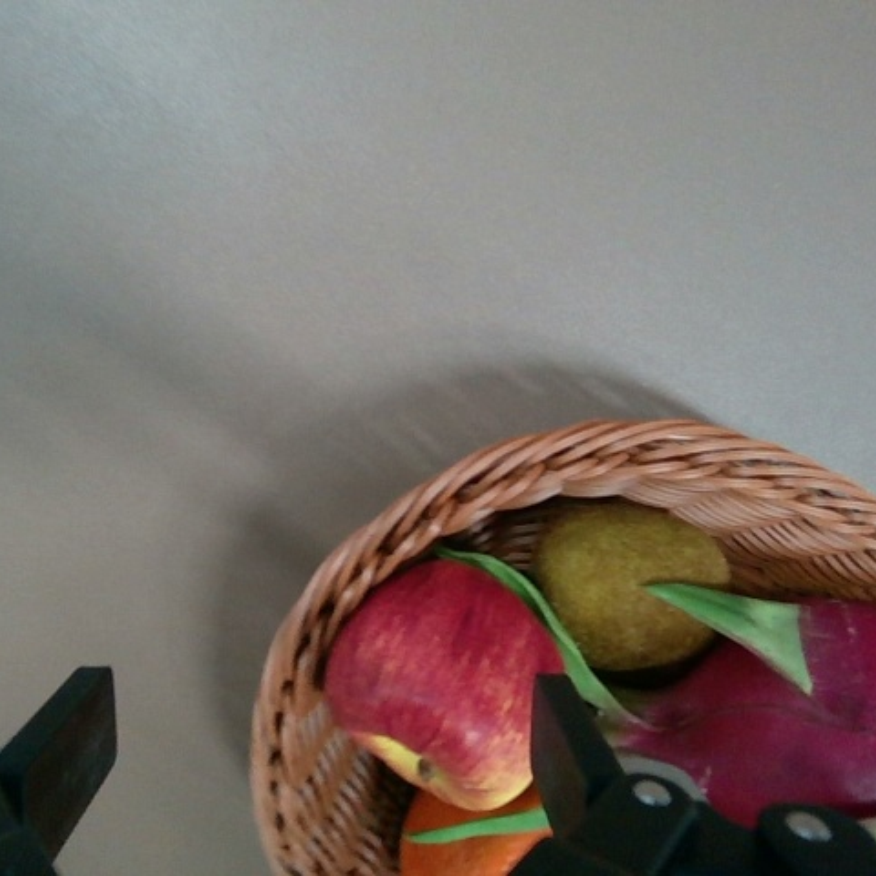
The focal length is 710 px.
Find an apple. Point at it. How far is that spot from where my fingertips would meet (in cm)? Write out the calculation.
Where the fingertips would meet: pixel (324, 713), depth ~ 16.4 cm
Apple: pixel (438, 657), depth ~ 19.9 cm
Ahead = object depth - fingertip depth = 19.9 - 16.4 = 3.5 cm
Right of the fingertips ~ 3.0 cm
Down from the fingertips ~ -0.2 cm
Straight-line distance = sqrt(ahead**2 + right**2 + down**2) = sqrt(3.5**2 + 3.0**2 + (-0.2)**2) = 4.6 cm
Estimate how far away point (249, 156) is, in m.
0.257
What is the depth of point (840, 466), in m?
0.285
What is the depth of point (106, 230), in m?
0.262
